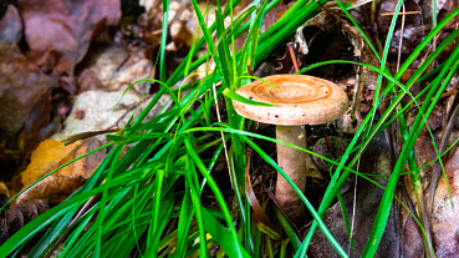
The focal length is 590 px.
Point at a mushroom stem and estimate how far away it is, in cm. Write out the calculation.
Position in the image: (291, 168)
Opposite edges: (291, 126), (292, 218)
Apparent size = √((292 - 291)² + (218 - 126)²) = 92 px
True size ≈ 5.0 cm
Distance = focal length × true size / apparent size = 590 × 5.0 / 92 = 32.1 cm
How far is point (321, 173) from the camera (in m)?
0.359
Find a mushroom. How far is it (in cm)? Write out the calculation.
Position in the image: (292, 122)
Opposite edges: (290, 217), (292, 75)
Apparent size = √((292 - 290)² + (217 - 75)²) = 142 px
True size ≈ 7.2 cm
Distance = focal length × true size / apparent size = 590 × 7.2 / 142 = 29.9 cm
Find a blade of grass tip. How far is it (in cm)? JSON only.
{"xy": [389, 193], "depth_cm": 29.4}
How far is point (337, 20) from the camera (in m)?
0.388
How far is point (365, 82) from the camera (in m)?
0.375
